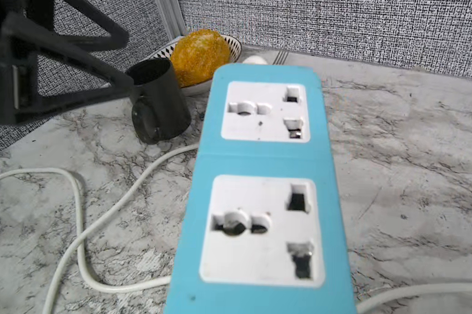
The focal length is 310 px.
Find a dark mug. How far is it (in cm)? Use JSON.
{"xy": [160, 114], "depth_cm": 49.1}
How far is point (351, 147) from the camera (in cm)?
43.4
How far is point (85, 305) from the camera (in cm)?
33.6
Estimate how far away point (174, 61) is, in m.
0.564
